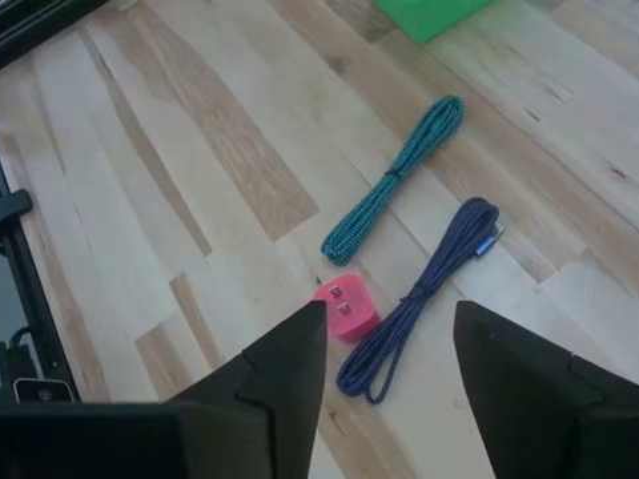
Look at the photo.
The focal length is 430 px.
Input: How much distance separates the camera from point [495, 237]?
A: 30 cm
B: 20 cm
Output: A: 30 cm
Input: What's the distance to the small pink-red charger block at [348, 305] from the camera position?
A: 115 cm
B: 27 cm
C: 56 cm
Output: B: 27 cm
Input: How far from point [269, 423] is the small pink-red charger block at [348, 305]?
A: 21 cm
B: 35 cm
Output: A: 21 cm
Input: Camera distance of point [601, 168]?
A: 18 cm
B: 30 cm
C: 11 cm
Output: B: 30 cm
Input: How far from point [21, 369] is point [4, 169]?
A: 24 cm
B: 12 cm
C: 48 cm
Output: A: 24 cm
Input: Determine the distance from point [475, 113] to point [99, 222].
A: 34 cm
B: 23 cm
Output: A: 34 cm
